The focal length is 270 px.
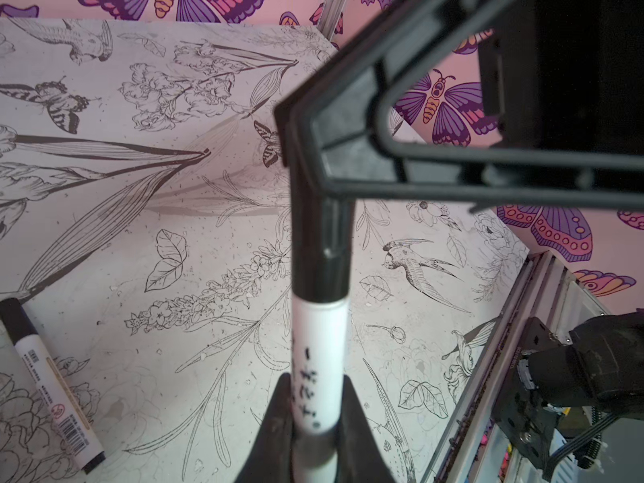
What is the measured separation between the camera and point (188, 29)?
471 mm

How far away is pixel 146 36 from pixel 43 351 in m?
0.451

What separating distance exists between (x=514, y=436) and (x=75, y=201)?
1.777ft

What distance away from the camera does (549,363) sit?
1.158 ft

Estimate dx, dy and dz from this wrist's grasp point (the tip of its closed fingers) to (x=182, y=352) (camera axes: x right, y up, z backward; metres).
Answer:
(-0.122, -0.044, -0.147)

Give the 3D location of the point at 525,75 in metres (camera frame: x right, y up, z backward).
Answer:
(0.048, 0.037, -0.065)

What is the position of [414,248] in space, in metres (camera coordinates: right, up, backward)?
(0.144, -0.009, -0.432)

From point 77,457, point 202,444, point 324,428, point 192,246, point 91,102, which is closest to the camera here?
point 324,428

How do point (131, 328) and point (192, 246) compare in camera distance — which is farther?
point (192, 246)

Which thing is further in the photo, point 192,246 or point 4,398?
point 192,246

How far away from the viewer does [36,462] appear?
180 millimetres

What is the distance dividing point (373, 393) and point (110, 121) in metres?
0.429

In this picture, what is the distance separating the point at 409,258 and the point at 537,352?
20.0 cm

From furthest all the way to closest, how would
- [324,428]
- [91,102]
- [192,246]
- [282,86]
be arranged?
[282,86], [91,102], [192,246], [324,428]

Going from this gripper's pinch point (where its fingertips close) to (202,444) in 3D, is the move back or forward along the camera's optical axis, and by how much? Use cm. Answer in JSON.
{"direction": "forward", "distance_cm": 12.4}

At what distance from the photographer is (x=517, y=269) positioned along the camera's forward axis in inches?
20.29

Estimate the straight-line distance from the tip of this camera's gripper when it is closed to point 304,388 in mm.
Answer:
33

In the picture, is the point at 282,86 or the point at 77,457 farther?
the point at 282,86

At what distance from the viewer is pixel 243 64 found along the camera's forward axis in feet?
1.596

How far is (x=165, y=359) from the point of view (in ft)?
0.771

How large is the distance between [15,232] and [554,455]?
0.606 metres

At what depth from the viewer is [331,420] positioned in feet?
0.226

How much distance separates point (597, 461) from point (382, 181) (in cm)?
54.1

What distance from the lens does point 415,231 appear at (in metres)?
0.451

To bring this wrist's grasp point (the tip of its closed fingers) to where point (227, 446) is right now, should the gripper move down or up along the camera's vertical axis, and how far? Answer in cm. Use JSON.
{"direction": "down", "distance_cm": 10.9}

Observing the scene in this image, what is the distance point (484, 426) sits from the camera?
1.091 feet

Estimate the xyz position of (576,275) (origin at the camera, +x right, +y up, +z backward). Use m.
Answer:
(0.519, -0.064, -0.574)
